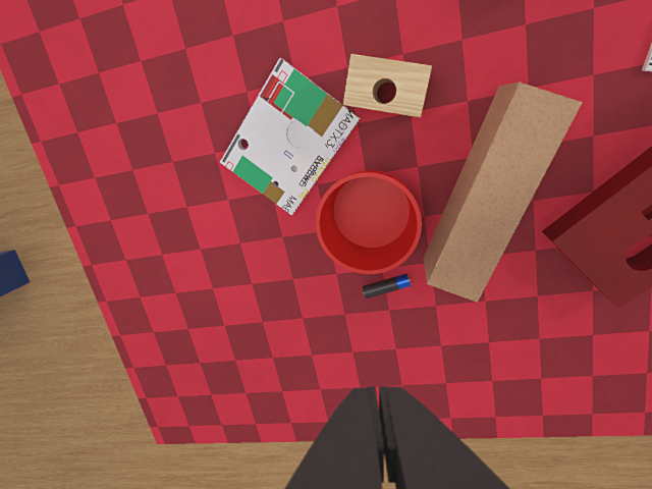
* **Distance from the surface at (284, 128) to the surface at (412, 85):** 135 mm
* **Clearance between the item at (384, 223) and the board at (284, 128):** 20 mm
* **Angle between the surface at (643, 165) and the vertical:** 1°
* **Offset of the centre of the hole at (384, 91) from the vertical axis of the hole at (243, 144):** 148 mm
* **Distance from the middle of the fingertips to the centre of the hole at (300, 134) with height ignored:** 114 mm
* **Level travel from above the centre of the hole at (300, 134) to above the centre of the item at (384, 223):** 103 mm
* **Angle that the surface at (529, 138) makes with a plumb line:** 90°
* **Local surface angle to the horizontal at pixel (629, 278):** 0°
